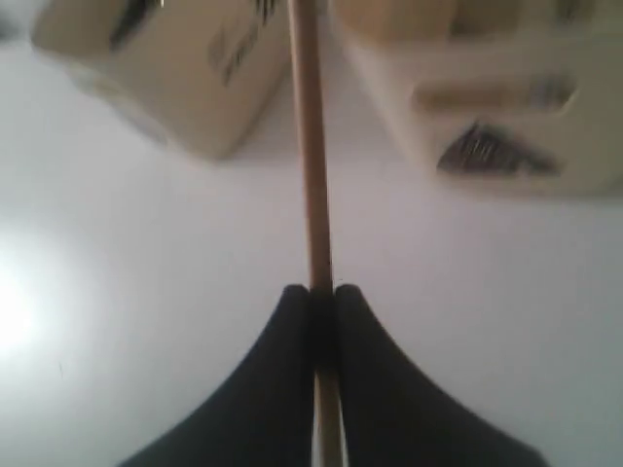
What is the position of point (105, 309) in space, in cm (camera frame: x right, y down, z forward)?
(-19.7, 9.3, 46.4)

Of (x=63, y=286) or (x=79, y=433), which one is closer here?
(x=79, y=433)

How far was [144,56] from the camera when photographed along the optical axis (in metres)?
0.364

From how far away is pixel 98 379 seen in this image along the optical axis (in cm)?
41.9

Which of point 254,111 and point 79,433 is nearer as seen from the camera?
point 79,433

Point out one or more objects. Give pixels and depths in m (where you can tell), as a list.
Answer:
- triangle bin (487,117): 0.254 m
- thin wooden chopstick (310,146)

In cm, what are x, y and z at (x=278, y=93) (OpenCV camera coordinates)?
(-3.3, -12.6, 50.8)

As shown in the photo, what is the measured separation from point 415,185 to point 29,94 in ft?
2.318

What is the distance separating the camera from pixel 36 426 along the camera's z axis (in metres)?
0.417

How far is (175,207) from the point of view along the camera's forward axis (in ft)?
1.667

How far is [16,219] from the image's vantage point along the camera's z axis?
61.4cm

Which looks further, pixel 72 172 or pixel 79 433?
pixel 72 172

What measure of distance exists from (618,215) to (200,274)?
336mm

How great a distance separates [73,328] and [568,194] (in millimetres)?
441

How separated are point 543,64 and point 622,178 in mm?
170

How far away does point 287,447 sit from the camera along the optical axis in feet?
0.204

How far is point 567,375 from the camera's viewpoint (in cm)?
28.9

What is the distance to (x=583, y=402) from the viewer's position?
0.916ft
